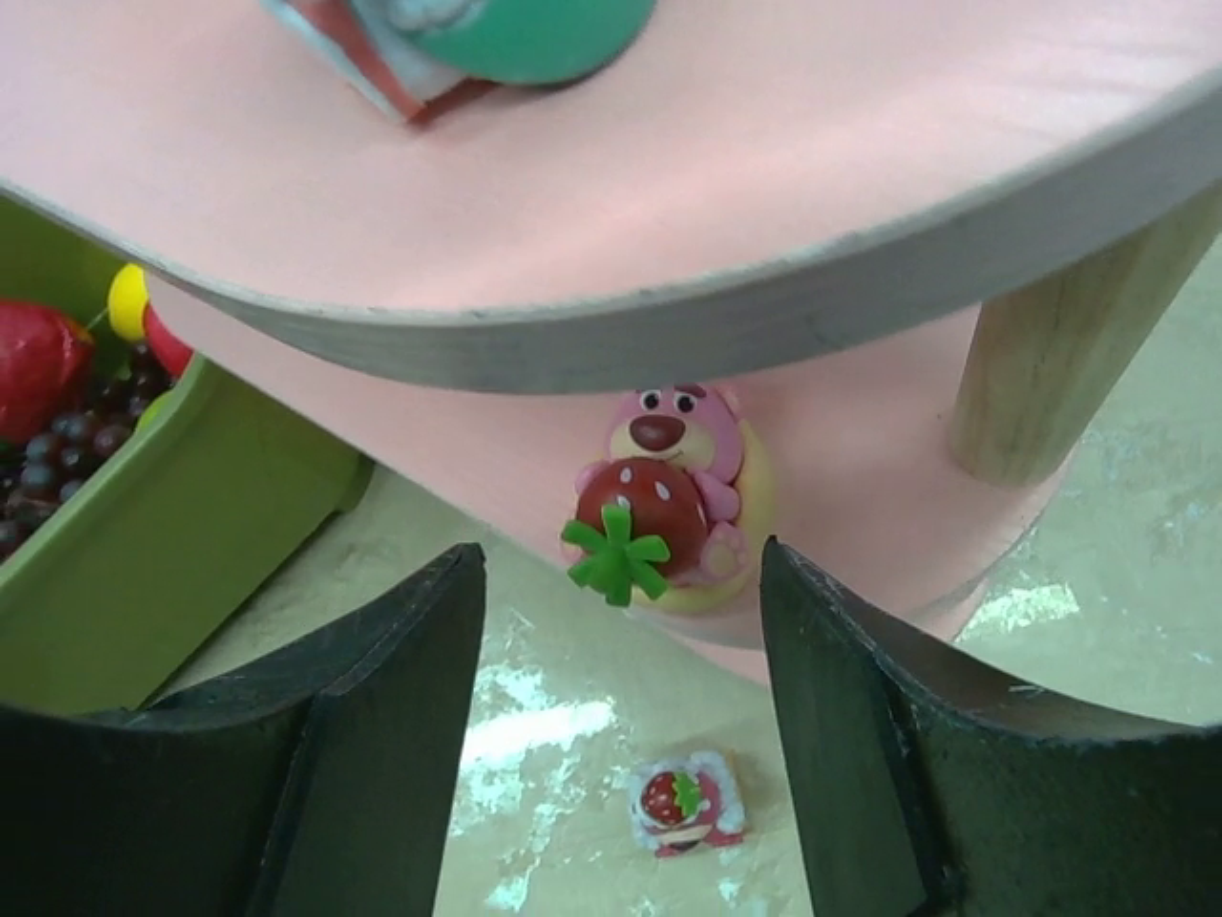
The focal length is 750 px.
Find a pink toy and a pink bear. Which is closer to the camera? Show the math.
Pink toy: pixel (684, 801), depth ≈ 30.9 cm
Pink bear: pixel (680, 425), depth ≈ 18.9 cm
Compare the depths: 18.9 < 30.9
Answer: pink bear
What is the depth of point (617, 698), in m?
0.399
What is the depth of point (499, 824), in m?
0.392
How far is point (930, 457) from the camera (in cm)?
20.4
